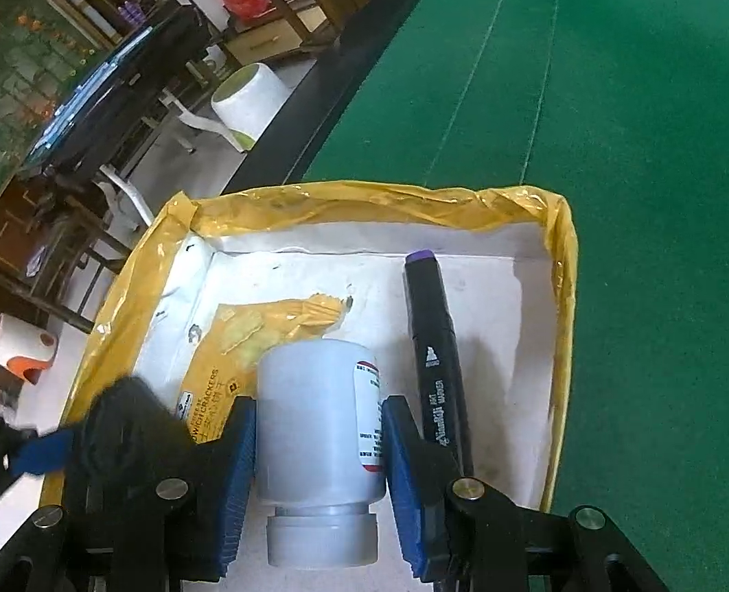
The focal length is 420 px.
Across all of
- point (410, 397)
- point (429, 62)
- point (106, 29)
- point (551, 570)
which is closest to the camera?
point (551, 570)

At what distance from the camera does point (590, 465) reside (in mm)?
112

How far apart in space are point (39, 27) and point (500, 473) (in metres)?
3.119

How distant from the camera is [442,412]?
0.399 ft

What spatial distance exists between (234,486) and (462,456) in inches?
2.56

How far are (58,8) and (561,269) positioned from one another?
318.9 cm

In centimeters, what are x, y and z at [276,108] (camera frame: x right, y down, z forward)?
(-30.7, -69.6, 142.9)

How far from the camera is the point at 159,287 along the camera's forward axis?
0.190 m

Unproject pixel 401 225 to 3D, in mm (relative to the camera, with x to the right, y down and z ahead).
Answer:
(14, -25, 151)

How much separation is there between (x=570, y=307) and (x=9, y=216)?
268.2 cm

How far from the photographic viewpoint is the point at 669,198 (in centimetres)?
13.7

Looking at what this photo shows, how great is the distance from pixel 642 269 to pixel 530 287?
0.049 meters

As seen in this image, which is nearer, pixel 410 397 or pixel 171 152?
pixel 410 397

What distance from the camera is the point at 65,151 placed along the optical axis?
1.042 metres

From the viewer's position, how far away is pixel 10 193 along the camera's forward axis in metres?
1.739

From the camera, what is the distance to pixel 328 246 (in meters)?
0.176

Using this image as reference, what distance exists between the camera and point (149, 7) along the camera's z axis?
7.147ft

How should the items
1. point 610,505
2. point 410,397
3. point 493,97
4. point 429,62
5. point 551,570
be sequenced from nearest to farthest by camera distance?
point 551,570 < point 610,505 < point 410,397 < point 493,97 < point 429,62

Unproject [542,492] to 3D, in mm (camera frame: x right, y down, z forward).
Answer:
(53, 56, 105)

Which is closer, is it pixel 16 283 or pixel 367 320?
pixel 367 320

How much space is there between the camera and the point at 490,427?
0.122 m

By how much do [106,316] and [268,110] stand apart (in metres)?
1.442
